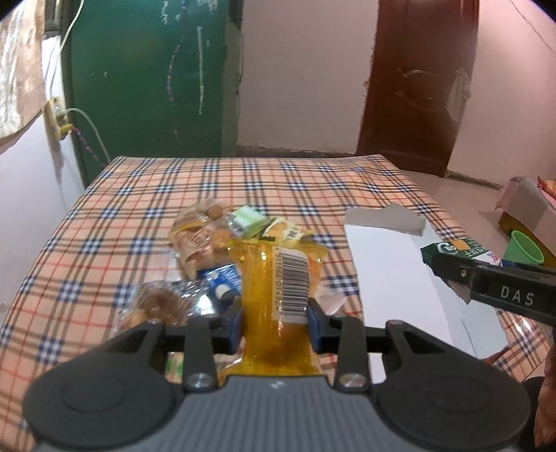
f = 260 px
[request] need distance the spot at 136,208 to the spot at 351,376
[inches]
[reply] 19.6 inches
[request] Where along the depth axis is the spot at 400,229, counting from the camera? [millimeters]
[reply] 460 millimeters
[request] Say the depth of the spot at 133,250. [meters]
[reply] 0.357 meters
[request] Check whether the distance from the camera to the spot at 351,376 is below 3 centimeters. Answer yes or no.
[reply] no
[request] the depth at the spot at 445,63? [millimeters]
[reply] 1256 millimeters
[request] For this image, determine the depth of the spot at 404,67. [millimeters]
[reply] 1316 millimeters
